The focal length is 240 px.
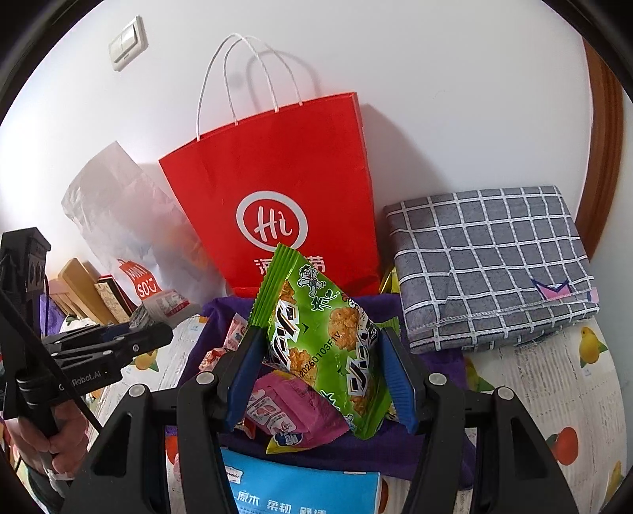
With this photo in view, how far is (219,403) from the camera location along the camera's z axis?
66 mm

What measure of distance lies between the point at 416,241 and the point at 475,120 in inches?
8.10

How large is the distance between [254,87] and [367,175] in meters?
0.212

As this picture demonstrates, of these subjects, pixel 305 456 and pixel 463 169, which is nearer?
pixel 305 456

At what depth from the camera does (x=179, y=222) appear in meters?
0.327

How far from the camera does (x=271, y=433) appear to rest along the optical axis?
179 mm

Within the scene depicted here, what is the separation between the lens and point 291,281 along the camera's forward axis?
4.28 inches

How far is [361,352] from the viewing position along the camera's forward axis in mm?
103

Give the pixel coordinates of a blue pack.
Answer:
(300, 494)

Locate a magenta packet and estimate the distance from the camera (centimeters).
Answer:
(285, 411), 19.1 centimeters

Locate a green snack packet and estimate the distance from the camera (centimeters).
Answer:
[316,336], 10.0 centimeters

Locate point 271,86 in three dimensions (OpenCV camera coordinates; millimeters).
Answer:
(-68, -244, 254)

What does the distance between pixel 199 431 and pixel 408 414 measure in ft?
0.207

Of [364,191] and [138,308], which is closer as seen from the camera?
[138,308]

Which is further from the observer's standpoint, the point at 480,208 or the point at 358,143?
the point at 480,208

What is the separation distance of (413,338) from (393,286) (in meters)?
0.088

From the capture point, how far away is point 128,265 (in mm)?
309

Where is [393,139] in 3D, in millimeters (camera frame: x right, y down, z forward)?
(99, -180, 294)

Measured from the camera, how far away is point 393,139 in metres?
0.294

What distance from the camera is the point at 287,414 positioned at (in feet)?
0.623
